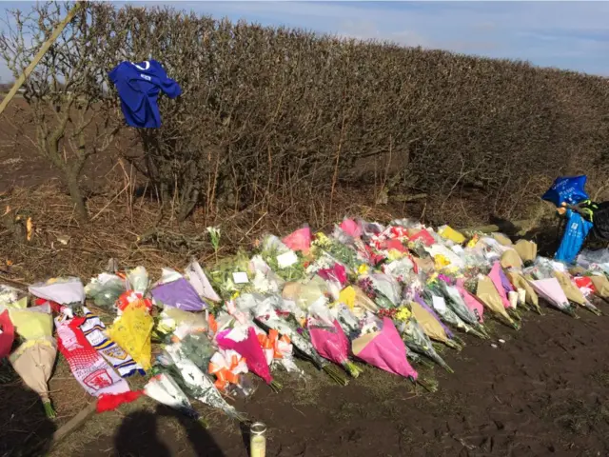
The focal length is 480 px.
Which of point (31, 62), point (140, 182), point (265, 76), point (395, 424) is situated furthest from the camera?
point (140, 182)

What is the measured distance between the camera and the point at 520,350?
415 cm

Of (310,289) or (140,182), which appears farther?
(140,182)

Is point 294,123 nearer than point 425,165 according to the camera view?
Yes

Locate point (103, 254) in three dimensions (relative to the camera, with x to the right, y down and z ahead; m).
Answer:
(-1.91, 0.25, 4.54)

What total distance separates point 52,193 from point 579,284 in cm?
619

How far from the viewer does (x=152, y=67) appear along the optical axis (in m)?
4.21

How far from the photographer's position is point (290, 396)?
3264mm

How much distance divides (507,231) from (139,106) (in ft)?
19.4

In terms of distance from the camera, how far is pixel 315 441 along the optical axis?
285 centimetres

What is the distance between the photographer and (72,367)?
124 inches

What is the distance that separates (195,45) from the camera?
483cm

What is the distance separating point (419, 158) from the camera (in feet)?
23.9

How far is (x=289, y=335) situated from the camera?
3654 millimetres

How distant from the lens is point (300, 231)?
4.94 m

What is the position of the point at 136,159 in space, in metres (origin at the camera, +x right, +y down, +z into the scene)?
(-2.04, -0.84, 5.80)

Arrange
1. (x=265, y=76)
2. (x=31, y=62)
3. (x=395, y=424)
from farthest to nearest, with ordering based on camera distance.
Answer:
(x=265, y=76) → (x=31, y=62) → (x=395, y=424)

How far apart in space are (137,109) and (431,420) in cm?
336

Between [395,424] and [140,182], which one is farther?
[140,182]

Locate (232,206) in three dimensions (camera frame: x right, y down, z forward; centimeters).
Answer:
(-88, -28, 588)

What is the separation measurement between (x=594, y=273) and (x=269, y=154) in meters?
4.12

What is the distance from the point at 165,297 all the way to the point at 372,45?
4616 millimetres

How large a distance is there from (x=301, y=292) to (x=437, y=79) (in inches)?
181
